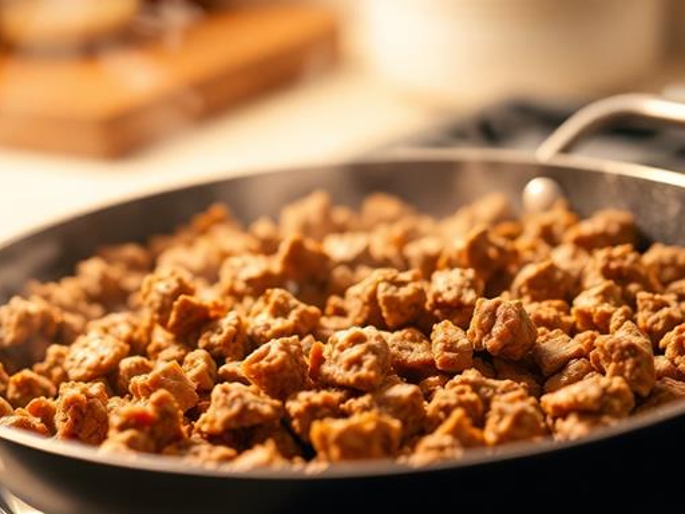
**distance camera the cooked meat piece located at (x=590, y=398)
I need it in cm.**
85.4 cm

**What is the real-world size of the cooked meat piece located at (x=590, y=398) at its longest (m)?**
0.035 m

